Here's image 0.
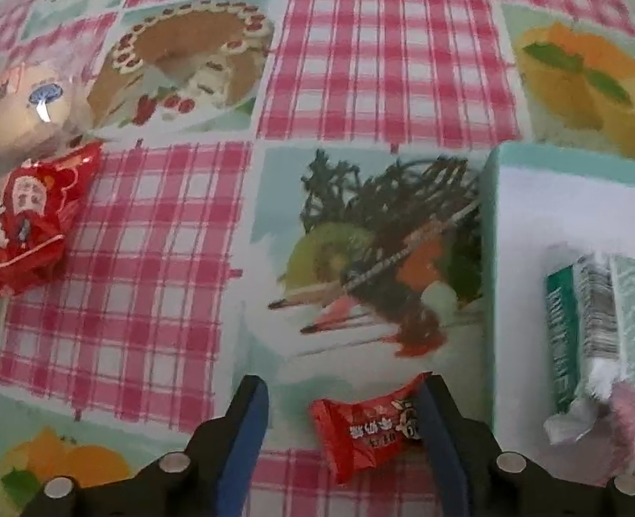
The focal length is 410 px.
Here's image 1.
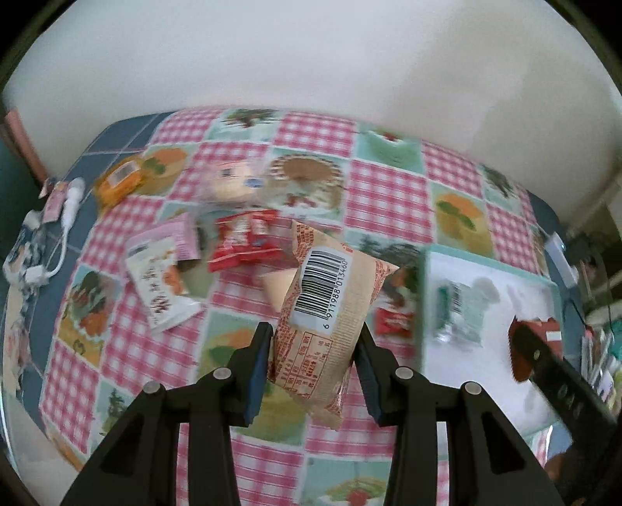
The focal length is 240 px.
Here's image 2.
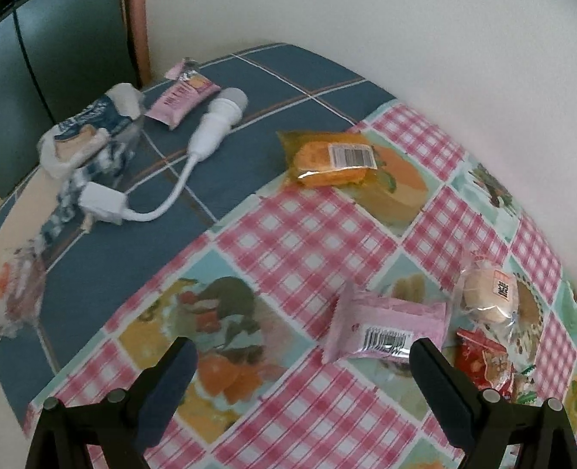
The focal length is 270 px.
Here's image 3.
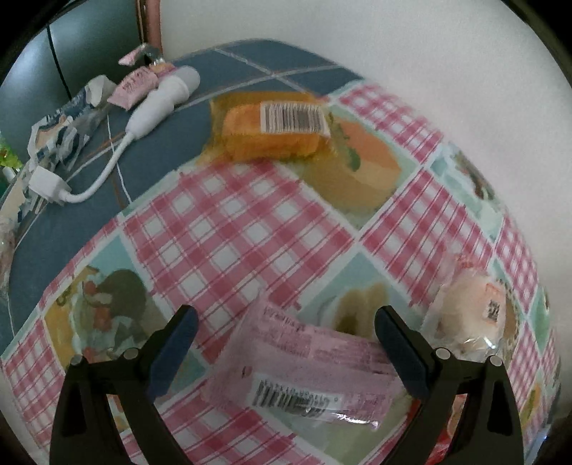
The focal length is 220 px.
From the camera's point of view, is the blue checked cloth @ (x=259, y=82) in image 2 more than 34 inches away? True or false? False.
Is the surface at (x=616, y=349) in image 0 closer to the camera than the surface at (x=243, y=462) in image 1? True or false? True.
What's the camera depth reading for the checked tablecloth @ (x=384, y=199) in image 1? Roughly 12 inches.
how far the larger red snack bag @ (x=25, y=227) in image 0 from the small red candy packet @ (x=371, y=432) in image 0 Roughly 6 inches.
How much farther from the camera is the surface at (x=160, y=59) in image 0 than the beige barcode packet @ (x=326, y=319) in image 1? 4 inches.
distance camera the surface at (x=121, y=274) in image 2 Roughly 8 inches.
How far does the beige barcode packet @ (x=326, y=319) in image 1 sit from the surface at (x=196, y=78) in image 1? Roughly 21 inches.
